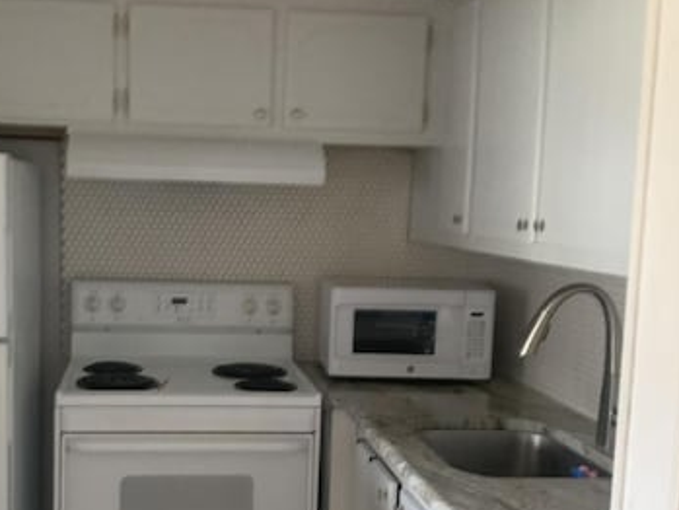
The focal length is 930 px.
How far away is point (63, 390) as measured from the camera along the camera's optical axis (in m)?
2.65

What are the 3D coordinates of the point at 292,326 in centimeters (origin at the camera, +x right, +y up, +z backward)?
(-17, -26, -332)

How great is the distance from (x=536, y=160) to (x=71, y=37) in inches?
57.9

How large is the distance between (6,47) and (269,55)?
2.65 feet

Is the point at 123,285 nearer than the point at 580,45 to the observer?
No

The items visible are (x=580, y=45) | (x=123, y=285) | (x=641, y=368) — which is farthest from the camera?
(x=123, y=285)

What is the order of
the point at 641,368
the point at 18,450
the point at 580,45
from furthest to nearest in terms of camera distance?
the point at 18,450 > the point at 580,45 > the point at 641,368

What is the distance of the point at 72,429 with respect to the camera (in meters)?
2.60

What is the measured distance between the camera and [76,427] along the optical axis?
8.55 feet

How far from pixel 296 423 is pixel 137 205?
102 centimetres

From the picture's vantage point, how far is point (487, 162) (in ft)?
8.61

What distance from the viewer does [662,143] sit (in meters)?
0.93

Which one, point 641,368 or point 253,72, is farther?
point 253,72

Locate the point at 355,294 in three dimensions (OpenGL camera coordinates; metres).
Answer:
(0.05, -0.13, -3.03)

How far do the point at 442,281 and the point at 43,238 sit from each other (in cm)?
142

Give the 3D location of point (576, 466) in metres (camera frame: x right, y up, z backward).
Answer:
(0.60, -0.54, -2.39)

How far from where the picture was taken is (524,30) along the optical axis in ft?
7.81

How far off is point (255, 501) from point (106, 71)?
1.40m

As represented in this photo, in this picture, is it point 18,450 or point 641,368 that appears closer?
point 641,368

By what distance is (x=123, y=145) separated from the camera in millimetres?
2873

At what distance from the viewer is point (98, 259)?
322 cm

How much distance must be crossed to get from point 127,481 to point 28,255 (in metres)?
0.76

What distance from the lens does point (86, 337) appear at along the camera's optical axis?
3.14m
